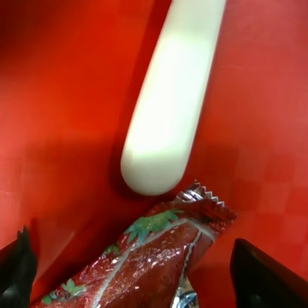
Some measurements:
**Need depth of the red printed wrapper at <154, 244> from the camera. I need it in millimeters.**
about 90 millimeters

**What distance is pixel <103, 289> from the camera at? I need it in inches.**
about 3.5 inches

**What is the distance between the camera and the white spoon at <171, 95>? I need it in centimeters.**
about 8.6 centimeters

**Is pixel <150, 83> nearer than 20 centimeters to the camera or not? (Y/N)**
Y

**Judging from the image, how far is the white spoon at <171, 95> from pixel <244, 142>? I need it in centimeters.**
about 3.6 centimeters

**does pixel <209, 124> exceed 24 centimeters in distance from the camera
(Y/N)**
N

